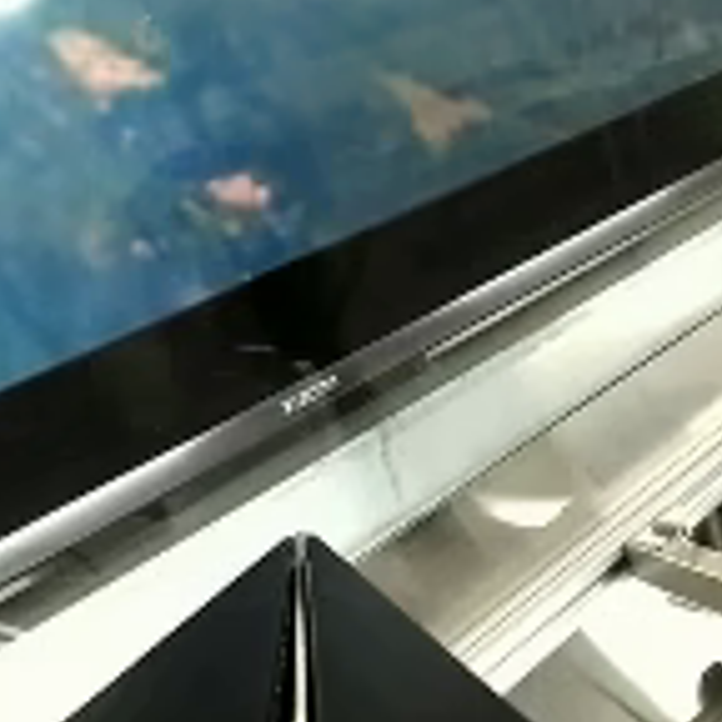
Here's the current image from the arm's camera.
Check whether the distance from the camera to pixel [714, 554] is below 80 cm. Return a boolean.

true

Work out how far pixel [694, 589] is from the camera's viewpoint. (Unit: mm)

Around 490 mm.

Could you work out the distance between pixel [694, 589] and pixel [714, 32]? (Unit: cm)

approx 29.5 cm

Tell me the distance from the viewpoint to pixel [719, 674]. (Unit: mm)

585 mm.

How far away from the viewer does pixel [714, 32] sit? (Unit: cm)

About 62.6 cm.

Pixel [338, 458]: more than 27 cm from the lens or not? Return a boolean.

true

